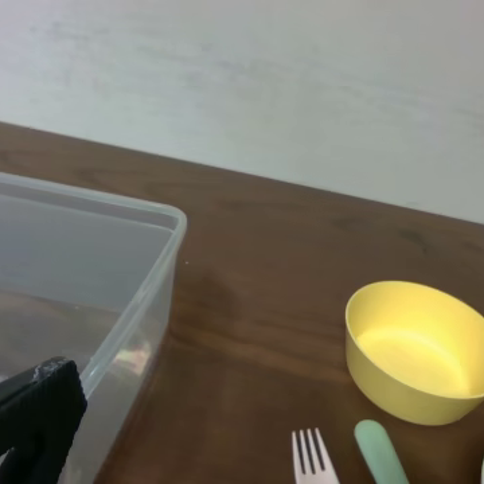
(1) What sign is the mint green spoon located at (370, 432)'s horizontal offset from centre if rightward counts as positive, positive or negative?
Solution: Positive
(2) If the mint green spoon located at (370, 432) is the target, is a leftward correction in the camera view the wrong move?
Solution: Yes
